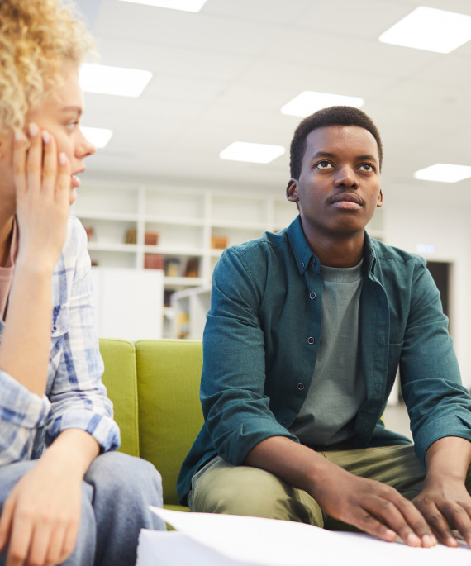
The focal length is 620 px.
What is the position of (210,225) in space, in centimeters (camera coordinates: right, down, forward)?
(-35, -78, 847)

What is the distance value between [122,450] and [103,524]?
2.78ft

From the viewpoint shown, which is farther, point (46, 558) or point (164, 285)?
point (164, 285)

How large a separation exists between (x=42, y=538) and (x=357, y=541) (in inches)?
16.2

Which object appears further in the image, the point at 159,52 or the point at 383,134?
the point at 383,134

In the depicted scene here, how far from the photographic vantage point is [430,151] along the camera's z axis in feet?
22.8

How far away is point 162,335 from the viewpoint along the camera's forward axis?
785 centimetres

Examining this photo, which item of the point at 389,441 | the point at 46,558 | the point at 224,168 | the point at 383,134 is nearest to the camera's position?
the point at 46,558

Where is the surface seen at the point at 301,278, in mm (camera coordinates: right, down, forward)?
(158, -10, 1488)

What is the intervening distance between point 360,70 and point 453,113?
4.54 ft

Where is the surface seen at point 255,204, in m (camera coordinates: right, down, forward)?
(0.29, -1.13, 8.88)

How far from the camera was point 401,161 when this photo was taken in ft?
24.1

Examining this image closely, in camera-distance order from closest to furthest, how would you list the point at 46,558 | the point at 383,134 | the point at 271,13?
the point at 46,558 < the point at 271,13 < the point at 383,134

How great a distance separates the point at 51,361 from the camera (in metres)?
1.00

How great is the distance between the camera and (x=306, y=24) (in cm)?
408

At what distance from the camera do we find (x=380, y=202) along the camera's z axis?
1594 mm

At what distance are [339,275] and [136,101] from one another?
4.55 m

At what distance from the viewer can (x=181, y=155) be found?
24.4ft

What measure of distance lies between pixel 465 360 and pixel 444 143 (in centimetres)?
428

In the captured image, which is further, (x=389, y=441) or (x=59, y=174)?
(x=389, y=441)

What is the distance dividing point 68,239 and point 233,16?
11.0 feet

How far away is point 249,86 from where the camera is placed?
17.0ft

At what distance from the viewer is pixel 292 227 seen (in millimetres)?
1568
